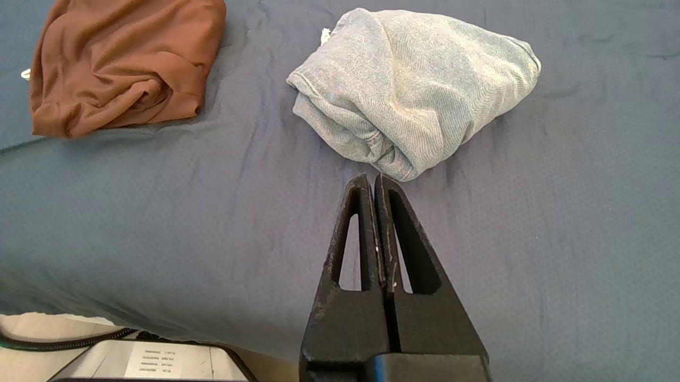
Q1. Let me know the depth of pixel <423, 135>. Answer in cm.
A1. 33.5

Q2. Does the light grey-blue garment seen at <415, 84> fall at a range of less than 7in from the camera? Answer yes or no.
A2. No.

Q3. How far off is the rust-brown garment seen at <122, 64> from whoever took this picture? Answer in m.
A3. 0.409

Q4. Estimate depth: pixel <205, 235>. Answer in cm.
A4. 35.6

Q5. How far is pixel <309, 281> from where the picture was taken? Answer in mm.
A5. 339

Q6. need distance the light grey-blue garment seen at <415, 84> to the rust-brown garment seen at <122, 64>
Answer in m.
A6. 0.349

